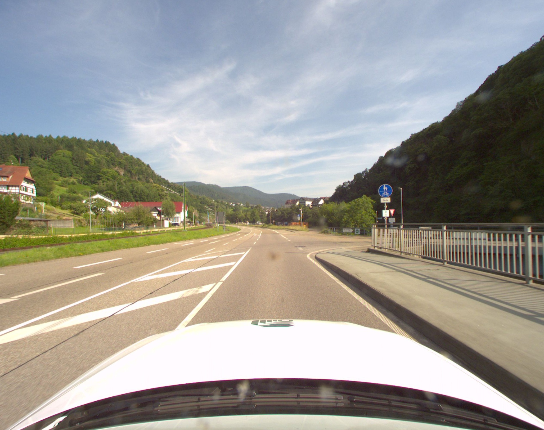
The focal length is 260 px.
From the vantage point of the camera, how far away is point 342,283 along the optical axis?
6487 millimetres

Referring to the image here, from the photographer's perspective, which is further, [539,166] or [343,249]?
[539,166]

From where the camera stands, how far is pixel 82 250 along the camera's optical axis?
14.1 m

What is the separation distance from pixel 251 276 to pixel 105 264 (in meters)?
7.16

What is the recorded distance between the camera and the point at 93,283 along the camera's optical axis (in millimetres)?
6896

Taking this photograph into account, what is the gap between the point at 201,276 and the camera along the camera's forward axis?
7.67m

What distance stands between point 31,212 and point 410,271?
6745cm

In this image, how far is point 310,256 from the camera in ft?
37.9

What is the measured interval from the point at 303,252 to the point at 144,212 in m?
59.1

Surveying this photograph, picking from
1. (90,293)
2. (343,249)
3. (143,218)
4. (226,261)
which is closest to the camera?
(90,293)

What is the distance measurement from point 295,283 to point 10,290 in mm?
7252

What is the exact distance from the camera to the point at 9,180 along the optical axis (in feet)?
236

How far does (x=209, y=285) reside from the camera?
6552mm

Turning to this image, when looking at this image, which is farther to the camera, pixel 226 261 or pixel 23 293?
pixel 226 261

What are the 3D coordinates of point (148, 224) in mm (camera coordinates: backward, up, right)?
(-65488, -2344, -31787)

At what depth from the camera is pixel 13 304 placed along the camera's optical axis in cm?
511

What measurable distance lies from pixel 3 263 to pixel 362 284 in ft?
42.6

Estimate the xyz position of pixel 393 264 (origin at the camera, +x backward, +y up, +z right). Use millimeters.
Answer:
(-7793, -1491, 3681)

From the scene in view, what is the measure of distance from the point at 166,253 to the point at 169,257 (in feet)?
8.85

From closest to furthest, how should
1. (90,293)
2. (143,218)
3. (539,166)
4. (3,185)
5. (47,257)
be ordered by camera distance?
1. (90,293)
2. (47,257)
3. (143,218)
4. (3,185)
5. (539,166)

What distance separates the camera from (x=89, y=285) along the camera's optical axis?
6703 millimetres

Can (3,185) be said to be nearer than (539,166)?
Yes

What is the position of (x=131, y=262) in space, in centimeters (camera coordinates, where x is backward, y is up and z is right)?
(-1109, -206, -614)
